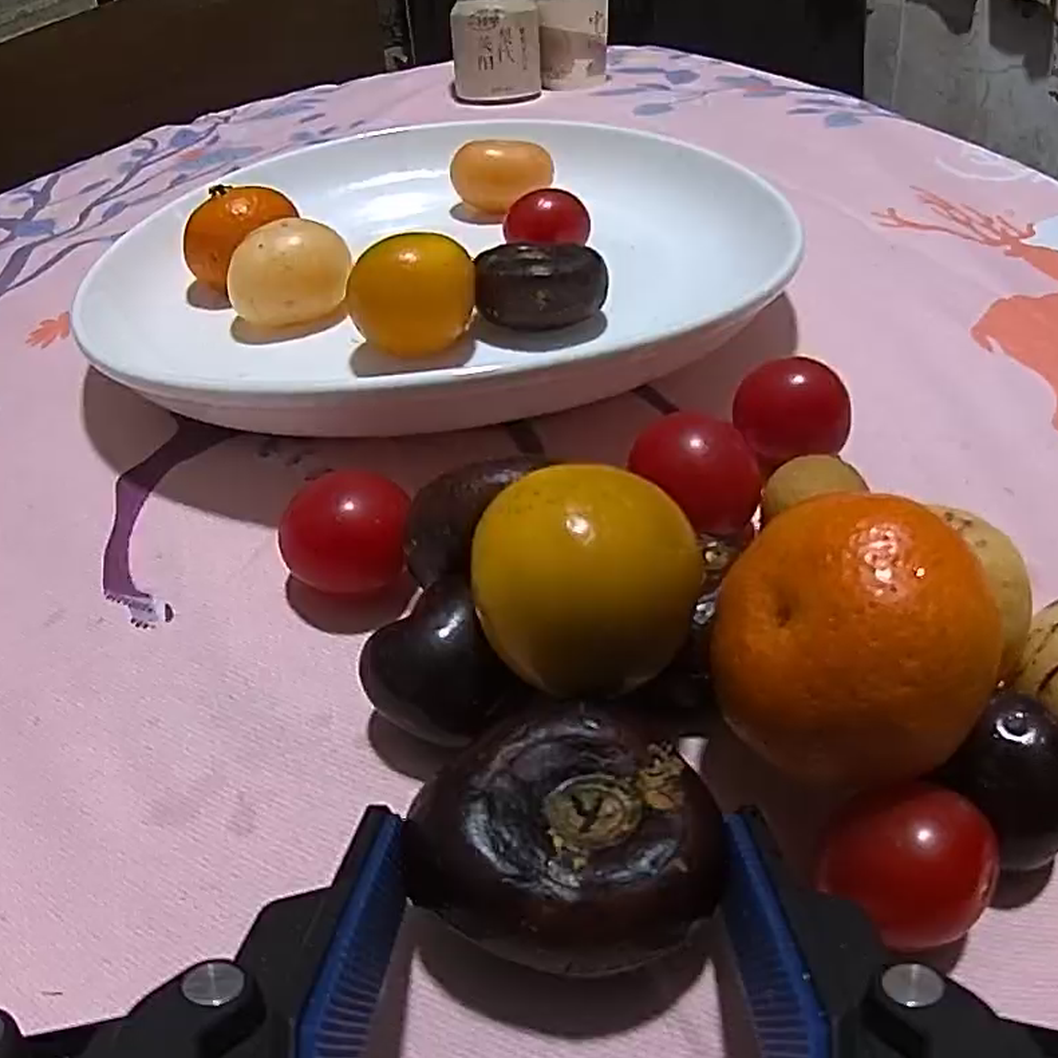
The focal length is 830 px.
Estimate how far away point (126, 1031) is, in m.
0.07
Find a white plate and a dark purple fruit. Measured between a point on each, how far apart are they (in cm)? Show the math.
White plate: pixel (702, 241), depth ≈ 29.2 cm
Dark purple fruit: pixel (568, 840), depth ≈ 11.1 cm
Gap in the image plane ≈ 18.6 cm
Depth gap = 29.2 - 11.1 = 18.1 cm
Distance = √(gap in the image plane² + depth gap²) = √(18.6² + 18.1²) = 26.0 cm
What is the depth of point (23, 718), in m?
0.16
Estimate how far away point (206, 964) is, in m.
0.08
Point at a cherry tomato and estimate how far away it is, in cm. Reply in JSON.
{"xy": [910, 852], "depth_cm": 11.1}
